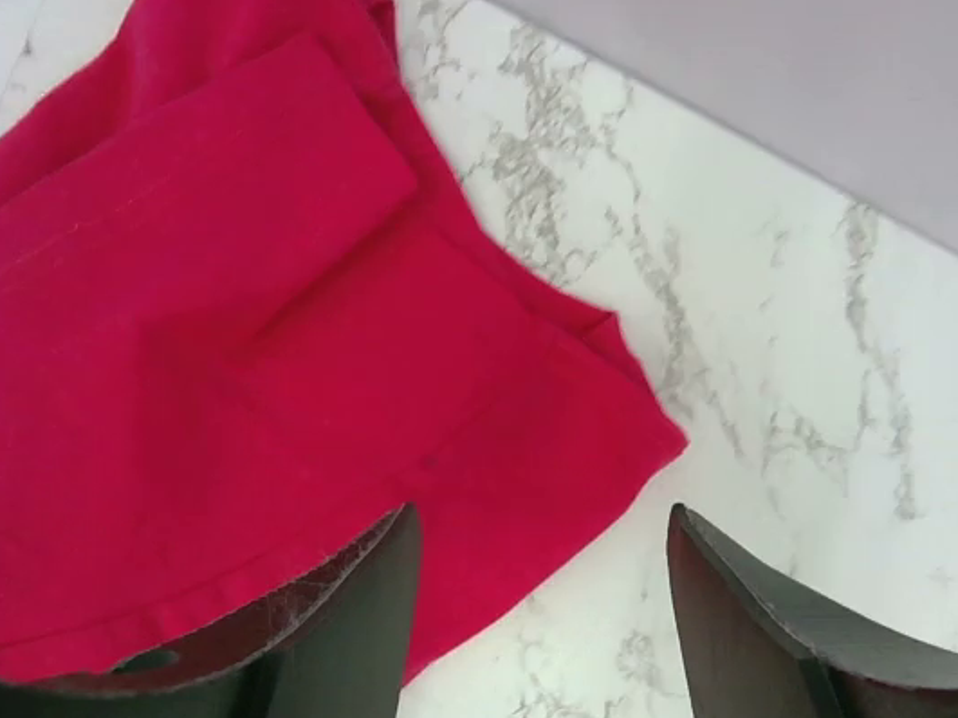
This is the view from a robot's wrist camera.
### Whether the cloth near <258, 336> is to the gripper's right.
no

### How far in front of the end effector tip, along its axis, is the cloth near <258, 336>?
9.7 cm

